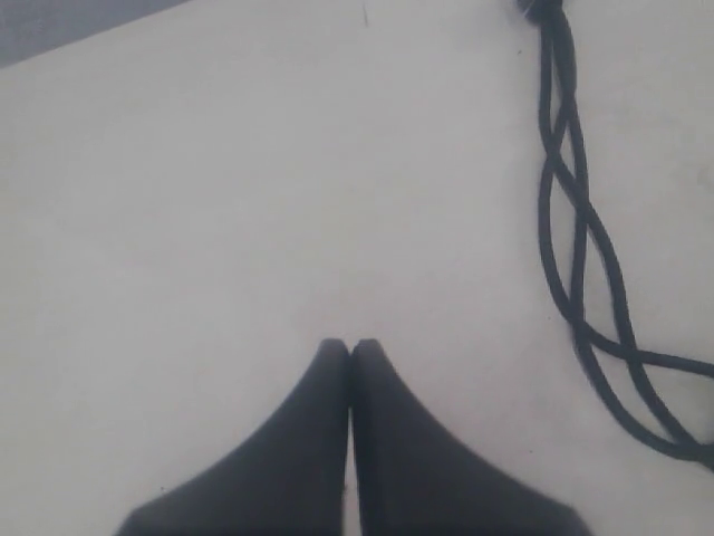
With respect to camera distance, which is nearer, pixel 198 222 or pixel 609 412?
pixel 609 412

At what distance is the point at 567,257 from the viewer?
1.023 ft

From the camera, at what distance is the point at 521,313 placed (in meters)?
0.306

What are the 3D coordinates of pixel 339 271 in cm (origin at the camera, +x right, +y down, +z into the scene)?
(-1.0, 1.7, 33.6)

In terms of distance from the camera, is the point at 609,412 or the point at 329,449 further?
the point at 609,412

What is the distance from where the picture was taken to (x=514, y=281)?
1.027 feet

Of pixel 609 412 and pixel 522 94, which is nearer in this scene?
pixel 609 412

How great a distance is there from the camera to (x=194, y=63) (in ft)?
1.396

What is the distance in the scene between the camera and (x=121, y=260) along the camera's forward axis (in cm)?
36.6

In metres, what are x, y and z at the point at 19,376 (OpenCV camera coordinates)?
(-0.209, 0.083, 0.345)

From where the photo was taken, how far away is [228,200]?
1.216 ft

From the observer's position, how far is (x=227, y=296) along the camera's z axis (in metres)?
0.343

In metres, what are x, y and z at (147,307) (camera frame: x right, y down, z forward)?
(-0.131, 0.040, 0.349)

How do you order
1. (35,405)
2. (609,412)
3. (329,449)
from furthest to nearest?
(35,405)
(609,412)
(329,449)

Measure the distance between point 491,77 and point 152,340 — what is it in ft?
0.911

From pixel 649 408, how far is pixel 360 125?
0.238 meters

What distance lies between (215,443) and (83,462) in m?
0.079

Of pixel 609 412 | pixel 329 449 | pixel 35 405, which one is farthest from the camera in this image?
pixel 35 405

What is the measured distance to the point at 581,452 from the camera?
27.5 cm

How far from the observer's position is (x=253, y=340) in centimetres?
32.8

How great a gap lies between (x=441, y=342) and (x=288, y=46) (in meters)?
0.251

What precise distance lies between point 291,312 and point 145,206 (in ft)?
0.441
